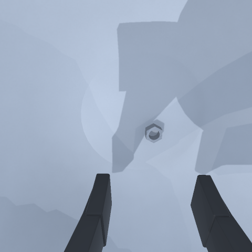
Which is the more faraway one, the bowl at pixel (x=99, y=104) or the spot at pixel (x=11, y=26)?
the bowl at pixel (x=99, y=104)
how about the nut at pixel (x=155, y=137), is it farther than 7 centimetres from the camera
yes
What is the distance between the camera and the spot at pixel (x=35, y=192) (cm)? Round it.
10 centimetres
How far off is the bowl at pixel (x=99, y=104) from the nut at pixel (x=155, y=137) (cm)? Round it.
4 centimetres
